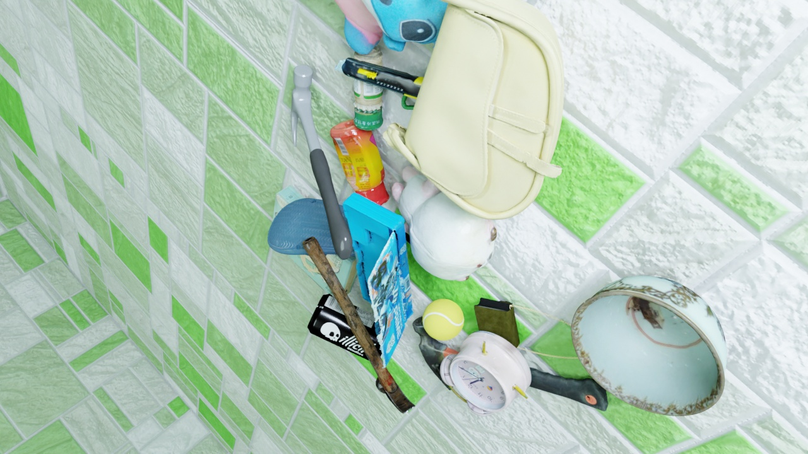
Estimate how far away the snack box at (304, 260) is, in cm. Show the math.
Opposite edges: (276, 196), (351, 291)
Actual span ~ 22.6 cm
Span in the image = sqrt((351 - 276)**2 + (291 - 196)**2) = 121 px
Focal length ~ 580 px
Distance = focal length * actual span / span in the image = 580 * 22.6 / 121 = 108.3 cm
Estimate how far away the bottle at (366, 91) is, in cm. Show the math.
Opposite edges: (371, 50), (372, 130)
Actual span ~ 10.8 cm
Span in the image = sqrt((372 - 371)**2 + (130 - 50)**2) = 80 px
Distance = focal length * actual span / span in the image = 580 * 10.8 / 80 = 78.3 cm
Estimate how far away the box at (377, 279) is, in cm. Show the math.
Opposite edges: (351, 194), (387, 363)
Actual span ~ 25.1 cm
Span in the image = sqrt((387 - 351)**2 + (363 - 194)**2) = 173 px
Distance = focal length * actual span / span in the image = 580 * 25.1 / 173 = 84.2 cm
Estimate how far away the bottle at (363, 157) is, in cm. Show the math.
Opposite edges: (350, 120), (380, 205)
Actual span ~ 13.6 cm
Span in the image = sqrt((380 - 350)**2 + (205 - 120)**2) = 90 px
Distance = focal length * actual span / span in the image = 580 * 13.6 / 90 = 87.6 cm
